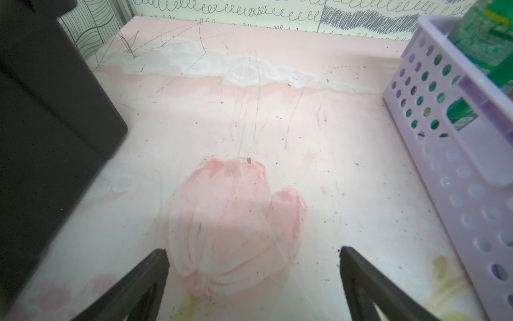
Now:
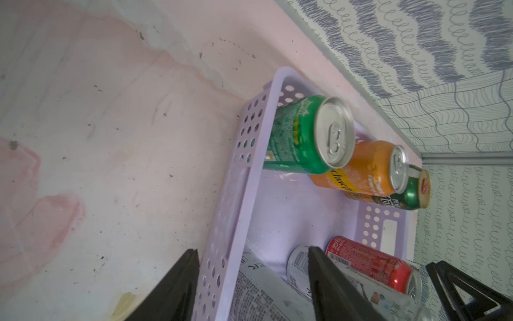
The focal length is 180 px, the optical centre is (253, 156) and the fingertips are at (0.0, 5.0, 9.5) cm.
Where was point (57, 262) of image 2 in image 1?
[303, 253]
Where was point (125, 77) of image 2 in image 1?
[290, 107]
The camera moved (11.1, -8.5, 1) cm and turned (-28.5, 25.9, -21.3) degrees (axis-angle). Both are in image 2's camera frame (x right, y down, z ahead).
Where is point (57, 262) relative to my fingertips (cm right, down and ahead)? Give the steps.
In image 1: (303, 253)
Lens distortion: small
With the camera's turn undone = (303, 253) rotated by (28.5, -25.9, 21.3) degrees = (201, 152)
Parallax in x = 201 - 57 = 144 px
Pixels from centre = 201 - 253 = -52 px
Depth = (focal length * move right - pixels from centre * move ahead) / parallax = (180 * 11.1 - (-52) * 1) / 144 = (1998 - (-52)) / 144 = 2050 / 144 = 14.2 cm
Right of the camera: about -15.5 cm
Down from the camera: about 7.9 cm
Offset = (right, down, depth) - fingertips = (-15.5, 7.9, 14.2) - (0.0, 5.0, 9.5) = (-15.5, 2.9, 4.7) cm
Between the fingers? no
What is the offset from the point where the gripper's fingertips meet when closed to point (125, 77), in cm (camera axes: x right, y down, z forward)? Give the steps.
In image 1: (290, 107)
Lens distortion: small
With the camera's turn undone = (290, 107) rotated by (28.5, -25.9, 21.3) degrees = (247, -5)
Parallax in x = 247 - 125 = 122 px
Pixels from centre = 247 - 253 = -6 px
Depth = (focal length * move right - pixels from centre * move ahead) / parallax = (180 * 11.1 - (-6) * 1) / 122 = (1998 - (-6)) / 122 = 2004 / 122 = 16.4 cm
Right of the camera: about -11.6 cm
Down from the camera: about -6.8 cm
Offset = (right, down, depth) - fingertips = (-11.6, -6.8, 16.4) - (0.0, 5.0, 9.5) = (-11.6, -11.8, 6.9) cm
Between the fingers? no
